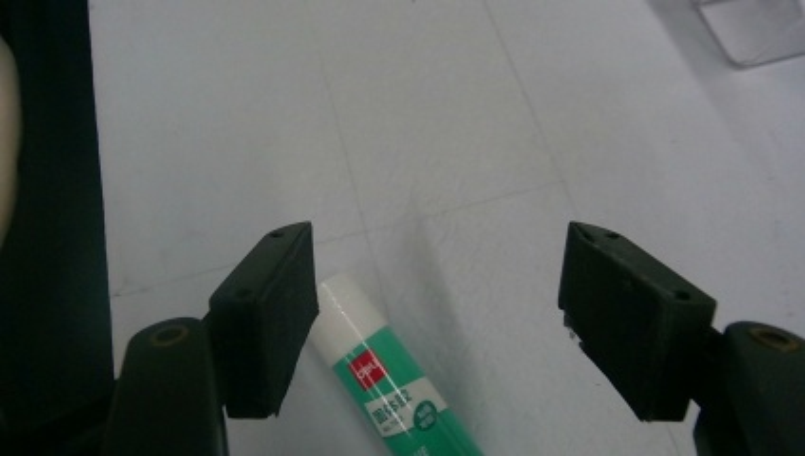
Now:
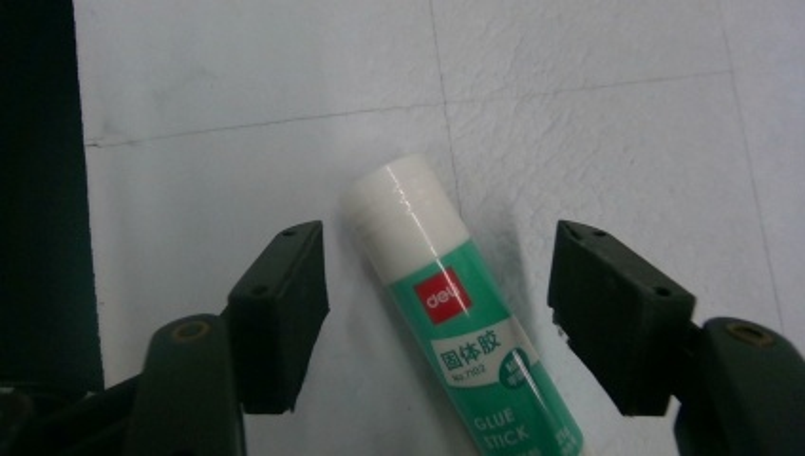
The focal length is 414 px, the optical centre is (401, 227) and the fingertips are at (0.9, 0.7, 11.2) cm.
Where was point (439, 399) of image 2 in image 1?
out of view
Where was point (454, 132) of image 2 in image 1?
[375, 250]
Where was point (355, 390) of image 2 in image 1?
out of view
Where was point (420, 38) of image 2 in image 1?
[344, 189]
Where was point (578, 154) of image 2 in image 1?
[465, 254]
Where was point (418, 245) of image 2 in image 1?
[348, 333]
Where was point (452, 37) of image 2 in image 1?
[366, 185]
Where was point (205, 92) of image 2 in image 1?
[196, 246]
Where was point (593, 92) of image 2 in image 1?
[469, 208]
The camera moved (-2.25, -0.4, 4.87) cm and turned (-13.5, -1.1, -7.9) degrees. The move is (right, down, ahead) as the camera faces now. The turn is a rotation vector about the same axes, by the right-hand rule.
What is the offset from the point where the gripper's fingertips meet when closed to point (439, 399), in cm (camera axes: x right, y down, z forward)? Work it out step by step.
Same point in image 1: out of view, so can't triangulate
Depth ≈ 12.2 cm
Right of the camera = (x − centre x) × depth / focal length = (439 − 401) × 12.2 / 414 = 1.1 cm
Down from the camera = (y − centre y) × depth / focal length = (399 − 227) × 12.2 / 414 = 5.1 cm
From the fingertips = (right, down, depth) − fingertips = (1.1, 5.1, 12.2) − (0.9, 0.7, 11.2) = (0.2, 4.4, 1.0) cm
Between the fingers? no
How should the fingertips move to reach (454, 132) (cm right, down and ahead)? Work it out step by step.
Same point in image 1: (375, 250)
Lens distortion: small
Without the rotation = (375, 250) rotated by (13.5, 1.1, 7.9) degrees = (386, 149)
Parallax in x = 386 − 454 = -68 px
Pixels from centre = 386 − 401 = -15 px
Depth = (focal length × move right − pixels from centre × move ahead) / parallax = (414 × (-2.25) − (-15) × 4.87) / (-68) = (-931.5 − (-73.05)) / (-68) = -858.45 / (-68) = 12.6 cm
Right of the camera = (x − centre x) × depth / focal length = (454 − 401) × 12.6 / 414 = 1.6 cm
Down from the camera = (y − centre y) × depth / focal length = (132 − 227) × 12.6 / 414 = -2.9 cm
From the fingertips = (right, down, depth) − fingertips = (1.6, -2.9, 12.6) − (0.9, 0.7, 11.2) = (0.7, -3.6, 1.4) cm
Between the fingers? no
